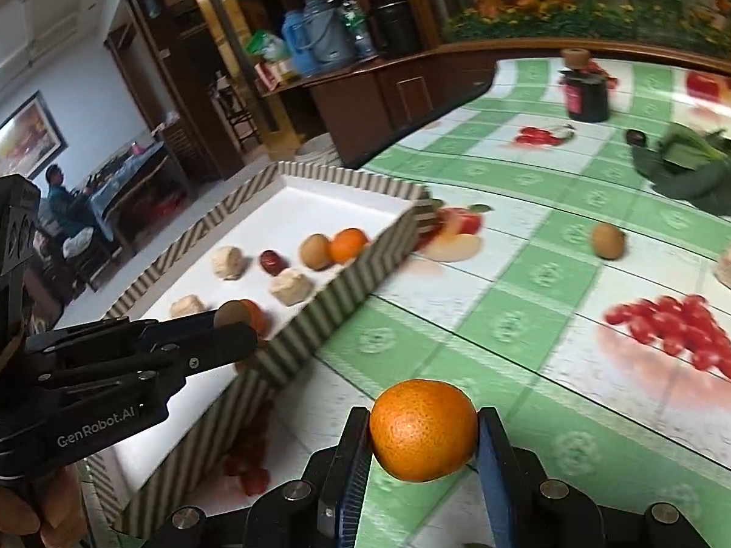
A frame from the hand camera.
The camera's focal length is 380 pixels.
**Question:** From the viewpoint of someone facing the lens, which side is the red fruit at x=641, y=329 on when compared to the small orange at x=421, y=423, right or left?
**Answer:** Left

**Question:** Someone says the small orange at x=421, y=423 is farther from the camera than the red fruit at x=641, y=329. Are they right?
**Answer:** No

**Question:** With y measured downward from the top of the image, whose center has the lower y number, the small orange at x=421, y=423 or the red fruit at x=641, y=329?
**Answer:** The red fruit

**Question:** Which would a tape measure from the camera show a bigger reading for, the red fruit at x=641, y=329 or the small orange at x=421, y=423?
**Answer:** The red fruit

**Question:** Which side of the red fruit at x=641, y=329 would I tap, left or right as seen in the image, to move it farther from the small orange at x=421, y=423?
**Answer:** Left

**Question:** Treating the picture as a map oriented with south at the top, which is further south: the small orange at x=421, y=423 or the red fruit at x=641, y=329?
**Answer:** The red fruit

